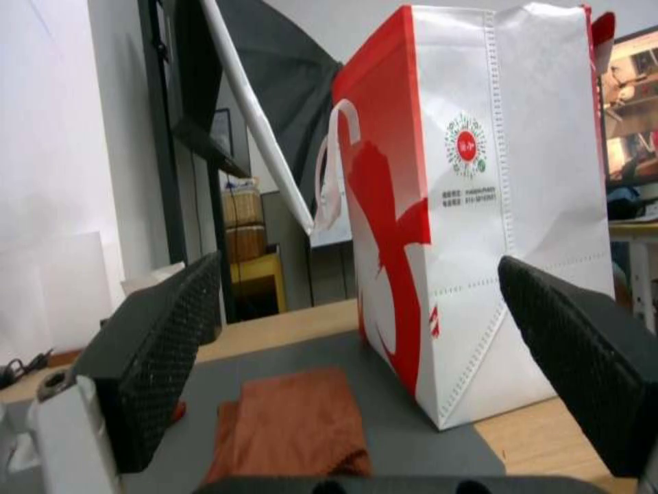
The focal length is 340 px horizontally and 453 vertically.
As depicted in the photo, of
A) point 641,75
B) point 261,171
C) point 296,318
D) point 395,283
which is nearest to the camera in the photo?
point 395,283

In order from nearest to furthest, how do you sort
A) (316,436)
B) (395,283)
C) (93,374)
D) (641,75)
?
1. (93,374)
2. (316,436)
3. (395,283)
4. (641,75)

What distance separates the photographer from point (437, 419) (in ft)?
0.999

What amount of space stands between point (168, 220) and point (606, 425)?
3.529 feet

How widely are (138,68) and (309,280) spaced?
6.614 feet

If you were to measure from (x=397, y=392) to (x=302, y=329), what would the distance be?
35.2 cm

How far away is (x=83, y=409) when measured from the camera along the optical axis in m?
0.065

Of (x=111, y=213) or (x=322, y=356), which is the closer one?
(x=322, y=356)

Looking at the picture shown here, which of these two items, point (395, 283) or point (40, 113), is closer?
point (395, 283)

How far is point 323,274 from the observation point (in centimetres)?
289.9

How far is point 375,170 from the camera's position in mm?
365

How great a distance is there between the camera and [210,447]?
0.352m

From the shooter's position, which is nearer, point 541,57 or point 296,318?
point 541,57

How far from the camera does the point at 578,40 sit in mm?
327

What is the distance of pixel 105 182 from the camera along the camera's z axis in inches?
33.52

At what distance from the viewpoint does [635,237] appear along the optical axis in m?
1.174

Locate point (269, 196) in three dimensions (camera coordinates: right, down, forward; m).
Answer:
(-0.505, -0.328, 2.777)

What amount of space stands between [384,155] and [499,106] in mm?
111

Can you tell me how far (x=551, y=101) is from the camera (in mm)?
321

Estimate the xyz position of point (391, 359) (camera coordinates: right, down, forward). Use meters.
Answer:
(0.073, 0.097, 0.392)

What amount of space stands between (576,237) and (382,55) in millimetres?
233

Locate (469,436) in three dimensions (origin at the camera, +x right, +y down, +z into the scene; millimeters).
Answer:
(124, 124, 295)

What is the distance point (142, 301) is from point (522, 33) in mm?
364
